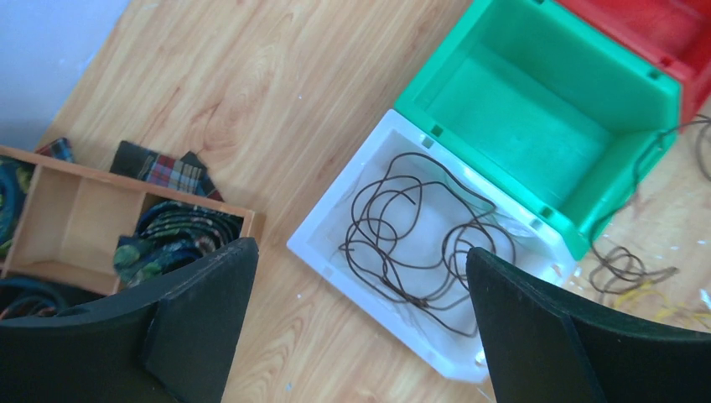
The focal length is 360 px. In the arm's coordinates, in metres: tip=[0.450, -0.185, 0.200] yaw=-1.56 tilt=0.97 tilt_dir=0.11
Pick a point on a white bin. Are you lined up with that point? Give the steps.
White bin: at (323, 256)
Spot straight below the gripper: (388, 243)
Offset right in the picture ≈ -0.040 m
Offset up in the picture ≈ -0.009 m
Picture right, in the arm's axes = (cos(yaw), sin(yaw)) = (cos(-1.56), sin(-1.56)) = (0.011, -1.000)
Picture up, in the arm's axes = (-sin(yaw), cos(yaw)) = (1.000, 0.011)
Move = offset right * picture right + offset up * picture up = -0.040 * (0.011, -1.000) + (-0.009) * (1.000, 0.011) = (-0.009, 0.040) m
Target = tip + move = (0.450, -0.185) + (-0.009, 0.040) = (0.441, -0.145) m
Length of the move = sqrt((-0.009)^2 + 0.040^2) = 0.041 m
Lined up (within 0.02 m)? 0.041 >= 0.02, so no
